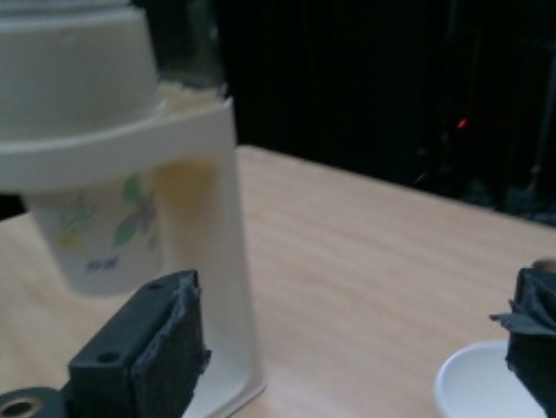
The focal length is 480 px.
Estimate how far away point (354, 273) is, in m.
0.45
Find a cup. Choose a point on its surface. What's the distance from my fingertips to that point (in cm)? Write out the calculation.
Where the fingertips would meet: pixel (353, 300), depth ≈ 11.2 cm
Cup: pixel (97, 218), depth ≈ 22.2 cm
Forward = object depth − fingertip depth = 22.2 − 11.2 = 11.0 cm
Right of the fingertips ≈ -11.0 cm
Down from the fingertips ≈ -3.0 cm
Total distance = √(forward² + right² + down²) = √(11.0² + (-11.0)² + (-3.0)²) = 15.8 cm
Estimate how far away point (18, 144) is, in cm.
18.5
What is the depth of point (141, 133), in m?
0.20
